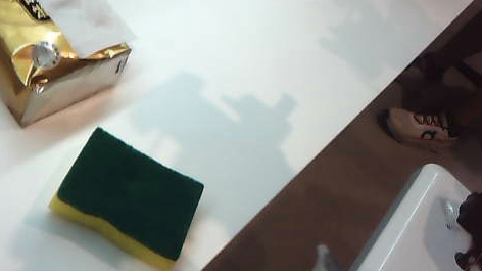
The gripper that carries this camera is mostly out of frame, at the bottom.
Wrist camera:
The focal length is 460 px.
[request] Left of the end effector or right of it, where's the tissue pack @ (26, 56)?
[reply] left
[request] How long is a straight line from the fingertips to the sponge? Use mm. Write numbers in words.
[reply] two hundred sixty-four millimetres
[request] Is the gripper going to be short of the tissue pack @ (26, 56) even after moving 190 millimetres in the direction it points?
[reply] yes
